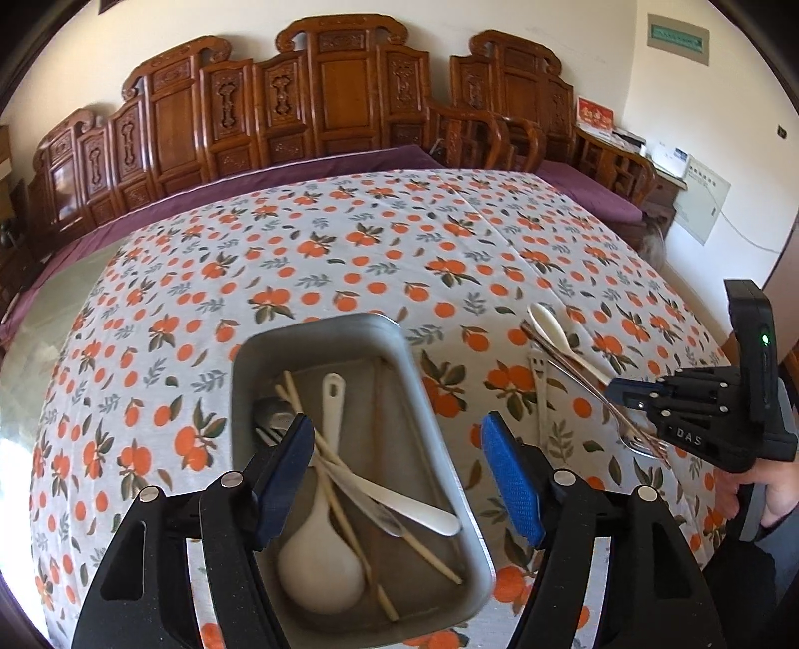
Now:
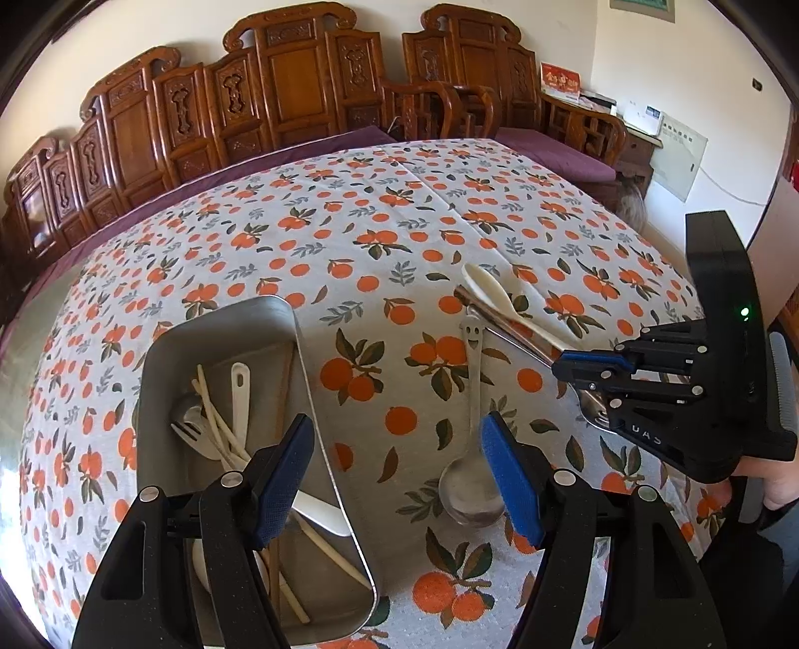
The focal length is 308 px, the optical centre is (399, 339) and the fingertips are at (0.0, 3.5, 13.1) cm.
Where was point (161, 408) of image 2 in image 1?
[245, 411]
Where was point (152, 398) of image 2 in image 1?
[240, 401]
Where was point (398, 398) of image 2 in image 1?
[479, 417]
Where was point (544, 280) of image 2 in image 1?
[591, 321]
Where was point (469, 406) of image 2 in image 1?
[538, 427]
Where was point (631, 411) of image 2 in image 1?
[679, 419]
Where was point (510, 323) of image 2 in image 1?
[566, 358]
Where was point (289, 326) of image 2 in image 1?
[386, 343]
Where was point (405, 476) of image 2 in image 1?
[487, 484]
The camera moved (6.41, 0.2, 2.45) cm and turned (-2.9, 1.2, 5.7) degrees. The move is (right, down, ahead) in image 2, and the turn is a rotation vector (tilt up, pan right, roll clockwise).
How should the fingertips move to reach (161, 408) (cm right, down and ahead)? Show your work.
Same point in image 1: (245, 411)
Lens distortion: too large to triangulate
Depth by eye ≈ 16.4 cm
Right of the camera ≈ -16.7 cm
Down from the camera ≈ 4.8 cm
From the fingertips = (right, down, depth) - fingertips = (-16.7, 4.8, 16.4) - (0.0, 3.5, 13.1) = (-16.7, 1.3, 3.3) cm
Between the fingers? no
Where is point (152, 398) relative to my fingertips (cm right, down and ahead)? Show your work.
Same point in image 1: (240, 401)
Lens distortion: too large to triangulate
Depth by eye ≈ 15.8 cm
Right of the camera ≈ -16.9 cm
Down from the camera ≈ 4.1 cm
From the fingertips = (right, down, depth) - fingertips = (-16.9, 4.1, 15.8) - (0.0, 3.5, 13.1) = (-16.9, 0.6, 2.7) cm
Between the fingers? no
